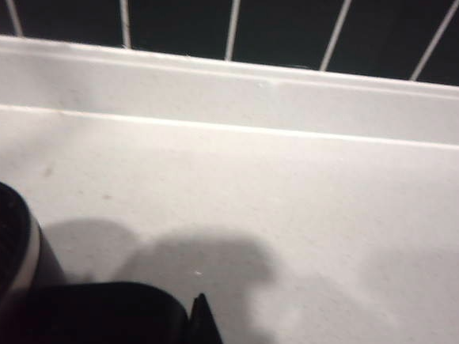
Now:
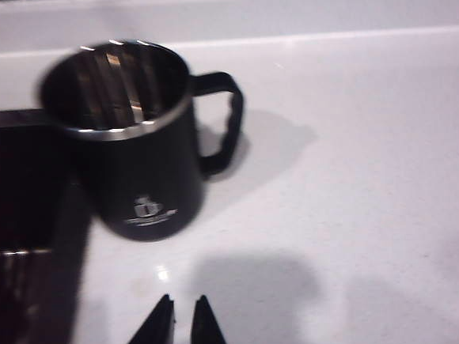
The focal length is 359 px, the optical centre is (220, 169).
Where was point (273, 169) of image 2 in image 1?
out of view
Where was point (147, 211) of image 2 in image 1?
out of view
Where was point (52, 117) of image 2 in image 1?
out of view
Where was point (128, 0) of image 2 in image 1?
[70, 52]
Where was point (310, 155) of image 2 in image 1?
out of view
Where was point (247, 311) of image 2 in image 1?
out of view
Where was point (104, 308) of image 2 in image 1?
out of view
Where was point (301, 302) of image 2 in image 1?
out of view
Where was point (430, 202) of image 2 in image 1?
out of view
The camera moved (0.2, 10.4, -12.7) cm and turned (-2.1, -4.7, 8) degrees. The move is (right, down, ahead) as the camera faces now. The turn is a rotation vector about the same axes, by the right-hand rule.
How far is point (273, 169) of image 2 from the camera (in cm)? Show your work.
Match in image 1: out of view, so can't triangulate
Depth by eye ~ 30.1 cm
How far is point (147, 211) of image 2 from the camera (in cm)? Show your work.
Match in image 1: out of view, so can't triangulate
Depth by eye ~ 22.7 cm
